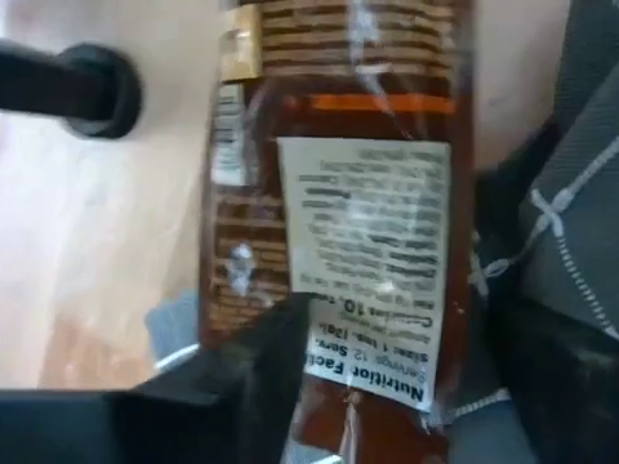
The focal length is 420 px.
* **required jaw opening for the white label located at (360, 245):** 4 centimetres.
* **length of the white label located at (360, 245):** 6 centimetres.
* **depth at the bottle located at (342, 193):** 10 centimetres.
